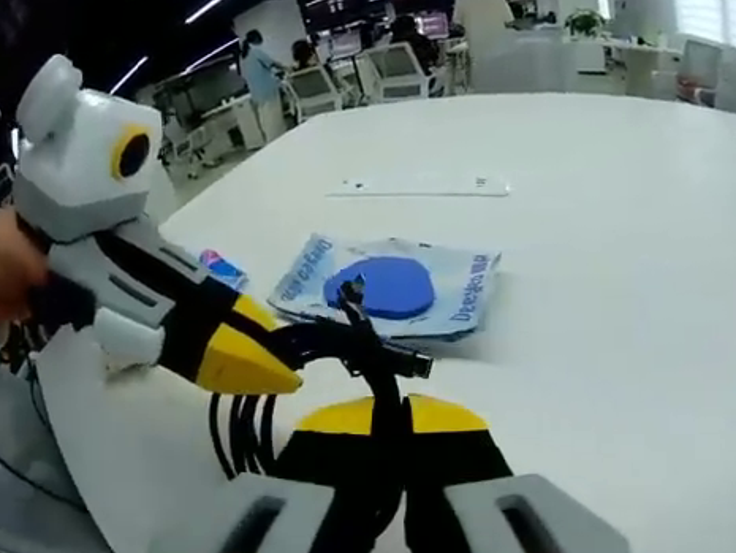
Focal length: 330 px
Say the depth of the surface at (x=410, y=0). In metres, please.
about 2.36 metres

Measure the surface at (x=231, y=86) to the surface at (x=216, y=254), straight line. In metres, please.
about 5.74 metres

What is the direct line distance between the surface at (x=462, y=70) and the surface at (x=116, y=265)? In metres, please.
about 3.27 metres

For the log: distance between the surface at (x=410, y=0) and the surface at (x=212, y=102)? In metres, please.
about 3.93 metres

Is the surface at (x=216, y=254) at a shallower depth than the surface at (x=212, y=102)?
yes

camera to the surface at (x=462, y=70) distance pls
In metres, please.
about 2.58 metres

